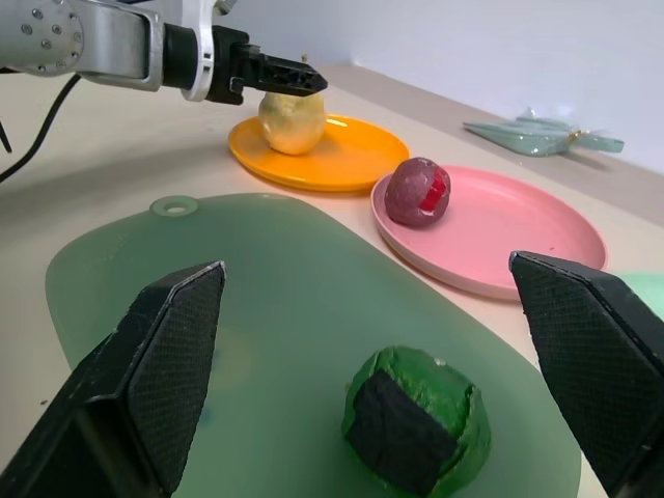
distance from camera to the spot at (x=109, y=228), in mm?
301mm.
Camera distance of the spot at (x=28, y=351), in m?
0.210m.
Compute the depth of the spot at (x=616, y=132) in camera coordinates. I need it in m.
0.585m.
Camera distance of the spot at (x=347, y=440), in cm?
17.0cm.
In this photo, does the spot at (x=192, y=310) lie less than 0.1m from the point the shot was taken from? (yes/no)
Yes.
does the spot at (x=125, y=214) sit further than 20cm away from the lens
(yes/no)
Yes.
